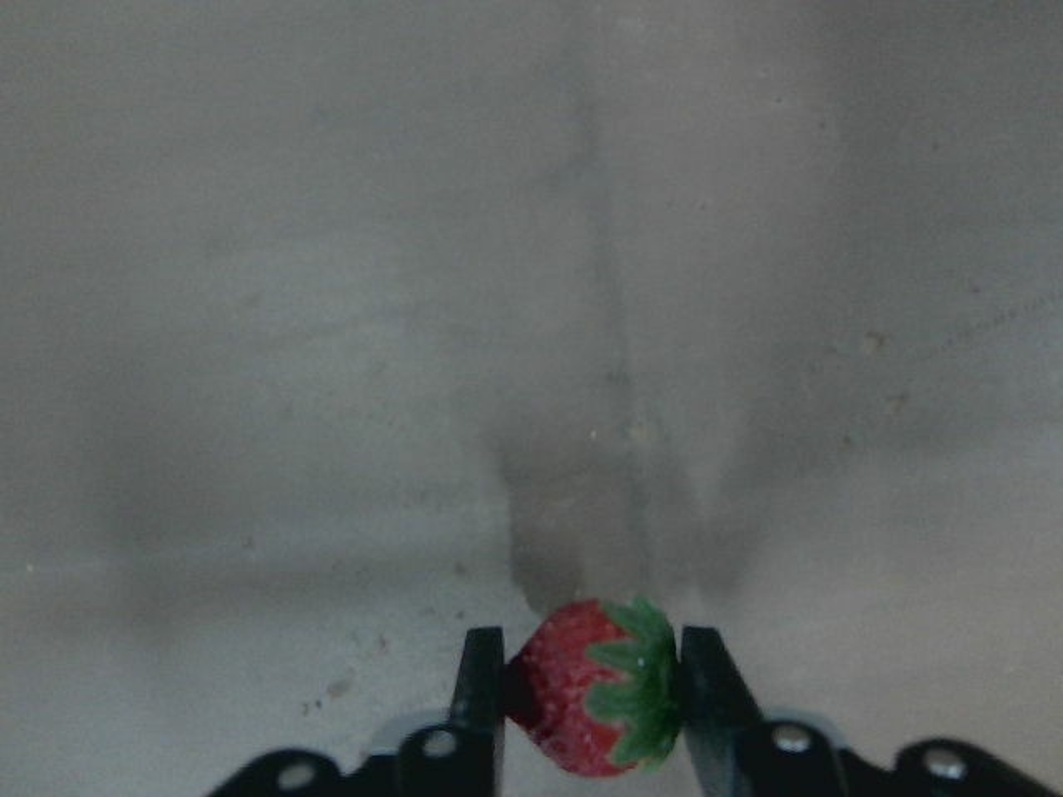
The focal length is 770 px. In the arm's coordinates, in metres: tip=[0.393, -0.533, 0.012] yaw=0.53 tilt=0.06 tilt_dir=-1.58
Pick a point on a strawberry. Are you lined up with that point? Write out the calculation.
Strawberry: at (573, 711)
Spot straight below the gripper: (592, 678)
Offset right in the picture: about -0.005 m
Offset up in the picture: about 0.006 m (measured in the arm's xy plane; from this camera angle, the point appears below the landing spot)
Picture right, in the arm's axes = (cos(yaw), sin(yaw)) = (cos(0.53), sin(0.53)) = (0.863, 0.506)
Picture up, in the arm's axes = (-sin(yaw), cos(yaw)) = (-0.506, 0.863)
Move = offset right * picture right + offset up * picture up = -0.005 * (0.863, 0.506) + 0.006 * (-0.506, 0.863) = (-0.007, 0.003) m
Target = tip + move = (0.393, -0.533) + (-0.007, 0.003) = (0.386, -0.530) m
Length of the move = sqrt((-0.007)^2 + 0.003^2) = 0.008 m
Lined up (within 0.02 m)? 0.008 < 0.02, so yes
